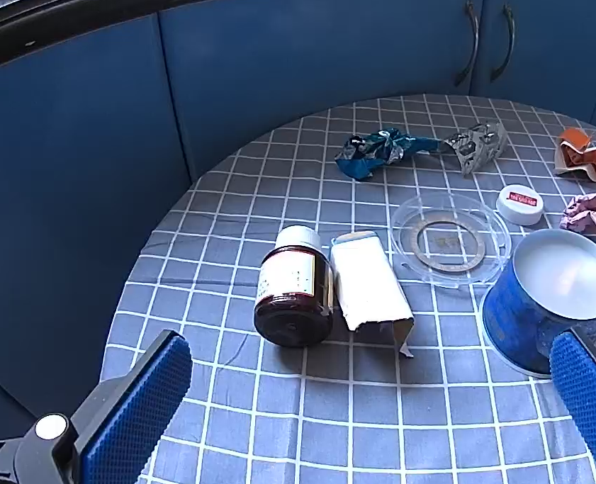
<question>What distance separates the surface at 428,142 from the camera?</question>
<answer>About 35.8 cm from the camera.</answer>
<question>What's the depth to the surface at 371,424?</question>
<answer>Estimated at 21.8 cm.</answer>
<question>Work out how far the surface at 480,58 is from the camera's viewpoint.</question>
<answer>49.0 cm or so.</answer>
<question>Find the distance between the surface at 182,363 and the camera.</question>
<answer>I'd say 10.9 cm.</answer>
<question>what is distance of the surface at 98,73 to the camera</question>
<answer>Depth: 32.8 cm.</answer>
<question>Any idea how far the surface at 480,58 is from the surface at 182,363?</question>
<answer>roughly 53.3 cm</answer>
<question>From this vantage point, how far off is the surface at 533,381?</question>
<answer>Its depth is about 22.2 cm.</answer>
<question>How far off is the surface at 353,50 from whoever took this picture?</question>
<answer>Somewhere near 41.8 cm.</answer>
